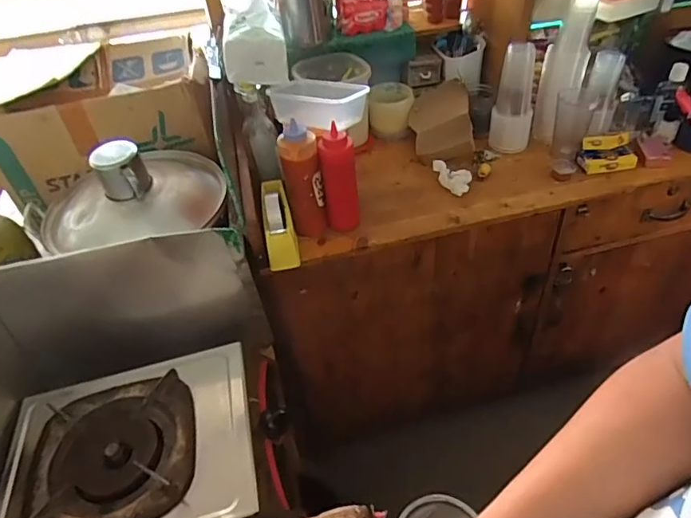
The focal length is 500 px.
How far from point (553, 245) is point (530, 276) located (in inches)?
3.65

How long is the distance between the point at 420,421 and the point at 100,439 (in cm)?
80.1

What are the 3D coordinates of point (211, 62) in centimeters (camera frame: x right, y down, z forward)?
(-25.4, -37.6, 95.2)

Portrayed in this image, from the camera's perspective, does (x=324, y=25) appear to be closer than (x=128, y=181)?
No

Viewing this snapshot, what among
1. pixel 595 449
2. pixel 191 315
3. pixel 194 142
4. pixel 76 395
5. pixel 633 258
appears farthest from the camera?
pixel 633 258

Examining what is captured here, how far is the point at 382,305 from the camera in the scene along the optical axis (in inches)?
42.94

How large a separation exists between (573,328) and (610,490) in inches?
41.73

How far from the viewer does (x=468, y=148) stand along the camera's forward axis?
1.096 m

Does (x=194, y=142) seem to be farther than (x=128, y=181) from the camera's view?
Yes

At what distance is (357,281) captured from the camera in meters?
1.030

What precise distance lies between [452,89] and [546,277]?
0.497 m

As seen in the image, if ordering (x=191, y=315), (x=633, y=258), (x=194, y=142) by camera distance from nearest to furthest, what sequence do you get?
1. (x=191, y=315)
2. (x=194, y=142)
3. (x=633, y=258)

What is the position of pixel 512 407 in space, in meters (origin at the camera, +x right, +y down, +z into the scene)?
(0.461, 0.409, 1.359)

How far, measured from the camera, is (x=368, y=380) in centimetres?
121.2

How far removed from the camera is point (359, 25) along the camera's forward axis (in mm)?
1145

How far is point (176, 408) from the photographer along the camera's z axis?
75.2 centimetres

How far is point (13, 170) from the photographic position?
39.44 inches

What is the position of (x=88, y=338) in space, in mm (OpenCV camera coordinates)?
(-430, 132, 863)

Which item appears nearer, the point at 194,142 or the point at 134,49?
the point at 194,142

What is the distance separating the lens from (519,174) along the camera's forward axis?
107.7 centimetres

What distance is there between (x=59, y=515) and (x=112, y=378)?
0.199 m

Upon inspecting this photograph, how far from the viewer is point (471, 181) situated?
105.7cm

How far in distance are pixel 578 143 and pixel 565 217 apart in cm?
21.5
